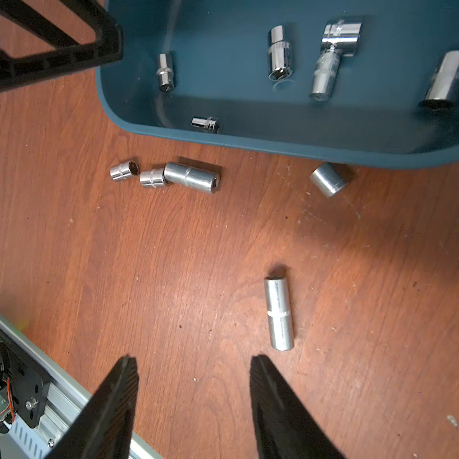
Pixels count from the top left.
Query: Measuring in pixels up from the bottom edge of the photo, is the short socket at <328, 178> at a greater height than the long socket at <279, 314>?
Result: Yes
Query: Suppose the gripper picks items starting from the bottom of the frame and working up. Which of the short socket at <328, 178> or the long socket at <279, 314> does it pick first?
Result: The long socket
